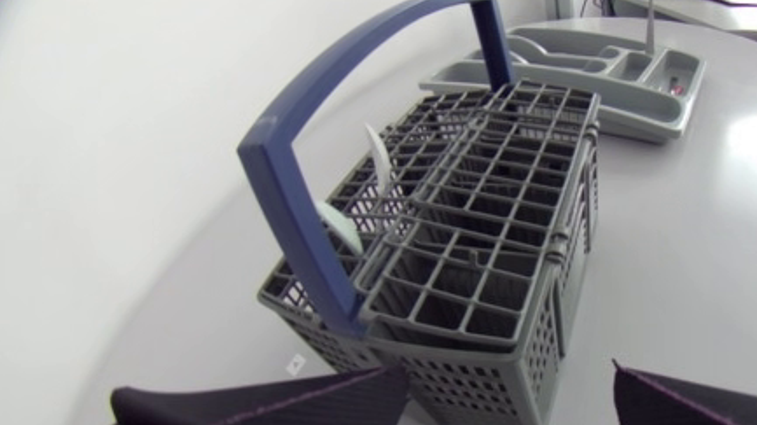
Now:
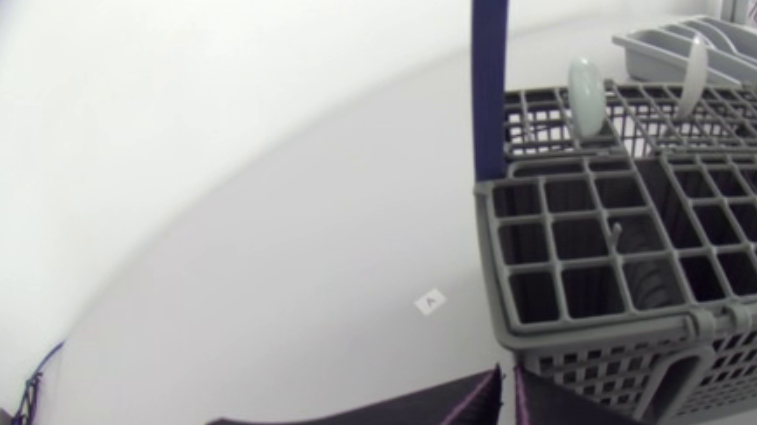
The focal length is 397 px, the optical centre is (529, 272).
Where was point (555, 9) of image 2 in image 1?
[383, 62]
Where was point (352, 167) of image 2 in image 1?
[229, 268]
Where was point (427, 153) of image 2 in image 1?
hidden
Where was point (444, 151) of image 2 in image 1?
hidden
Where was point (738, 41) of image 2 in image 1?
[551, 42]
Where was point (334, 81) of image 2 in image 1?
[203, 192]
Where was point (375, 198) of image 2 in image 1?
[248, 291]
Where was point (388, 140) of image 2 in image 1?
[252, 236]
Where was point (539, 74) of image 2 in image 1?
[366, 136]
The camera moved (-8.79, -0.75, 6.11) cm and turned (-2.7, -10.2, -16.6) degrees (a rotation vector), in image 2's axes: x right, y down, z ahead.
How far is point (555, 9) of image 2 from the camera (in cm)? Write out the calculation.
Match in image 1: (383, 62)
Lens distortion: too large to triangulate
Estimated depth ≈ 66.1 cm
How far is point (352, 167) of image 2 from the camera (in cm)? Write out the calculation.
Match in image 1: (229, 268)
Lens distortion: too large to triangulate
Estimated depth ≈ 37.4 cm
